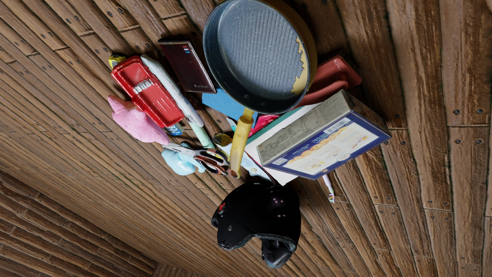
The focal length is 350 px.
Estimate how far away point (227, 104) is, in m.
0.717
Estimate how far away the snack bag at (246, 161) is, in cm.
93.6
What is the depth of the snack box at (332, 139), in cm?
62.8
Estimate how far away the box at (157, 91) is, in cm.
79.2
